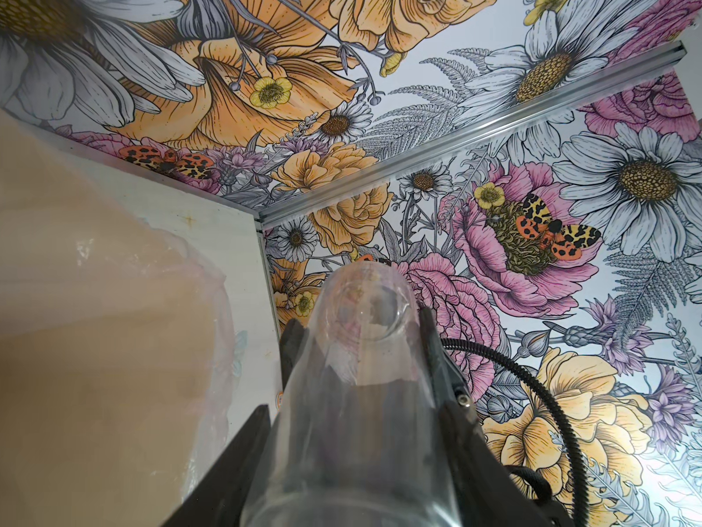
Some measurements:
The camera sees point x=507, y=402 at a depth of 24.8 inches.
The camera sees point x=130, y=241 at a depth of 6.3 inches.
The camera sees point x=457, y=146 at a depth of 26.5 inches.
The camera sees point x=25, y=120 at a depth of 14.9 inches.
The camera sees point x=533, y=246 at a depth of 24.8 inches.
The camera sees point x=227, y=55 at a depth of 14.3 inches.
